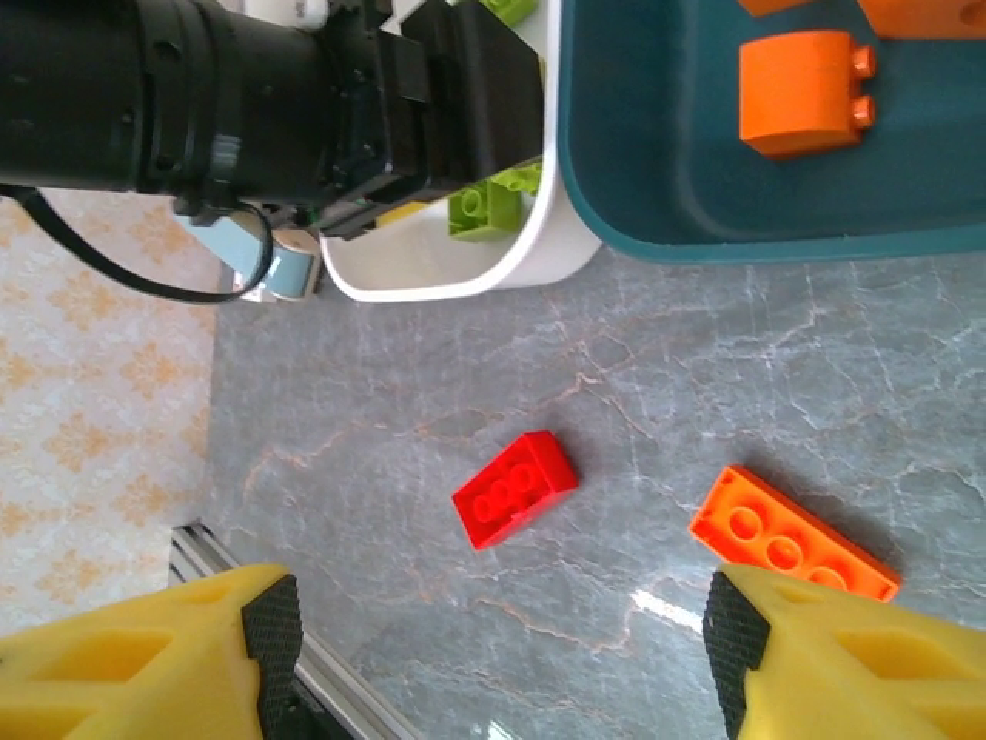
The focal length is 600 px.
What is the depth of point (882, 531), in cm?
20.1
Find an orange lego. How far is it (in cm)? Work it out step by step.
Position in the image: (803, 107)
Opposite edges: (740, 94), (860, 94)
Span in pixels = 860 - 740 = 120 px
Actual span: about 3.7 cm
Distance = focal length * actual span / span in pixels = 600 * 3.7 / 120 = 18.5 cm
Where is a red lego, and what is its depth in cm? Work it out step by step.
Position in the image: (532, 477)
Opposite edges: (492, 462), (533, 518)
Span in pixels = sqrt((533 - 492)^2 + (518 - 462)^2) = 69 px
Actual span: about 3.3 cm
Distance = focal length * actual span / span in pixels = 600 * 3.3 / 69 = 28.7 cm
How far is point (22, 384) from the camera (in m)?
0.550
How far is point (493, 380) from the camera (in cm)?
32.6
